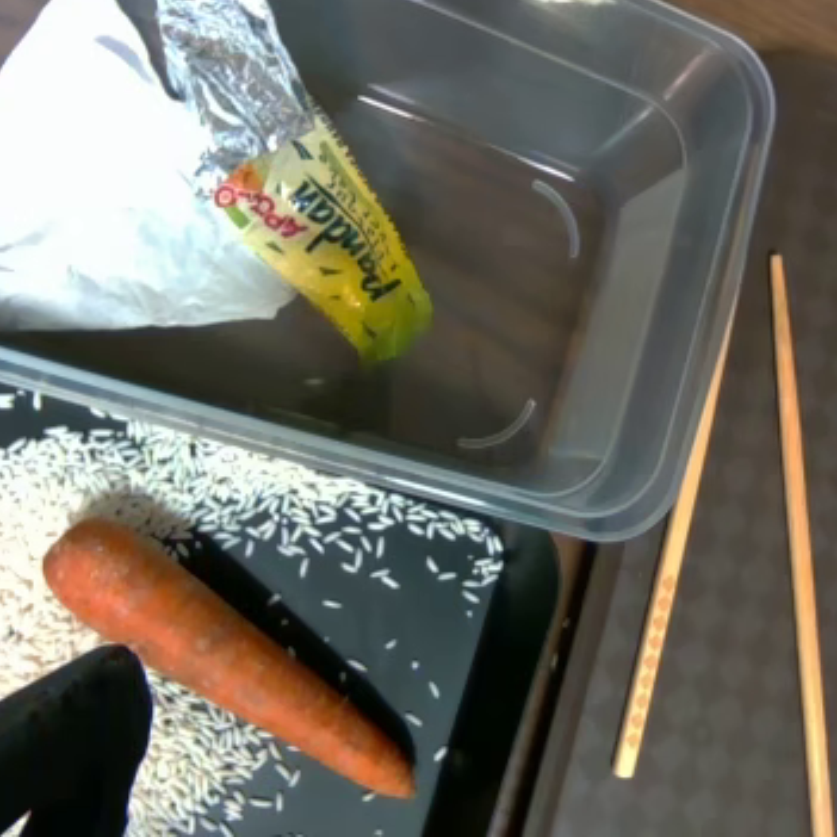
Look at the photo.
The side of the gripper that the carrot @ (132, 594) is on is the left.
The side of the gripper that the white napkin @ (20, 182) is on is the left.
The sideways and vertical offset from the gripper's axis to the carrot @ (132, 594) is 4in to the left and 3in down.
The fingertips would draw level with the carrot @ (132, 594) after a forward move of 4in.
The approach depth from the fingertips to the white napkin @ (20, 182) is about 7in.
